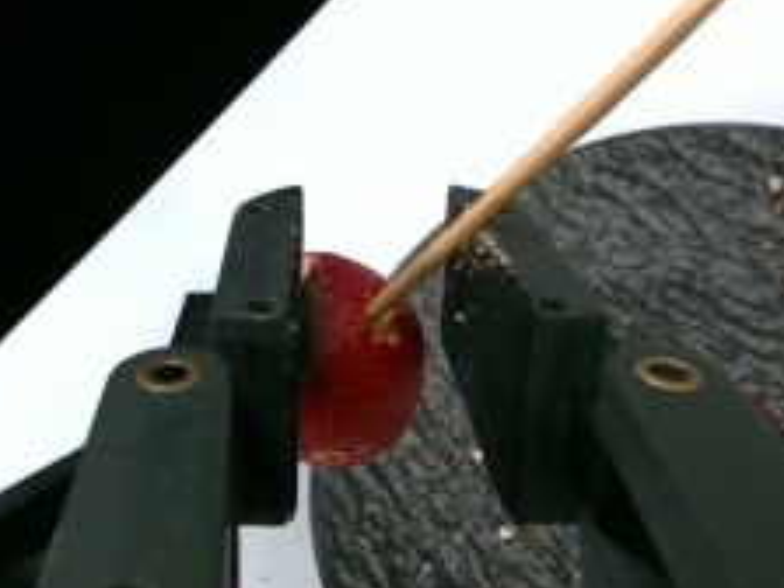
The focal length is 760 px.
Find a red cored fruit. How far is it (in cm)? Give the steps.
Position in the image: (365, 358)
Opposite edges: (358, 464), (363, 265)
Apparent span = √((363 - 358)² + (464 - 265)²) = 199 px
True span ≈ 2.5 cm
Depth = focal length × true span / apparent span = 760 × 2.5 / 199 = 9.5 cm
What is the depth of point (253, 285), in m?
0.079
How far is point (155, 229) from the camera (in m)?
0.513
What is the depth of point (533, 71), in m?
0.382
